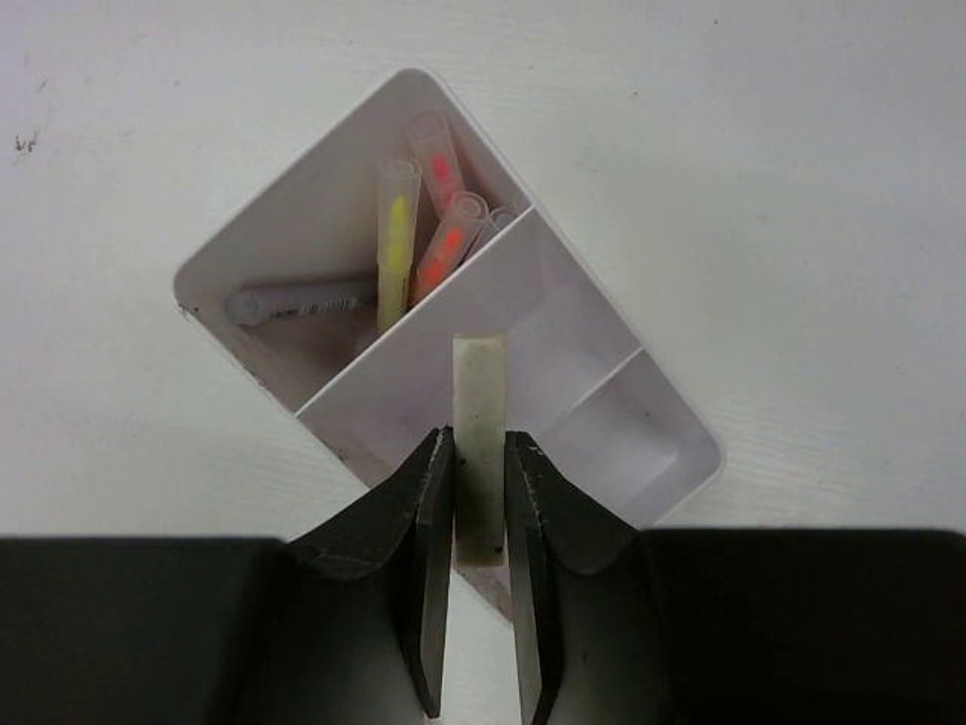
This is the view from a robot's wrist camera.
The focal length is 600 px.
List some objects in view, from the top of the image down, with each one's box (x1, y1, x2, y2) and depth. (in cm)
white divided tray: [175, 69, 723, 527]; 26.8 cm
clear plastic tube: [405, 112, 465, 219]; 17.8 cm
clear plastic tube: [377, 156, 421, 334]; 18.4 cm
clear plastic tube: [412, 192, 488, 304]; 19.7 cm
clear plastic tube: [466, 207, 516, 260]; 19.0 cm
clear plastic tube: [225, 279, 377, 326]; 18.4 cm

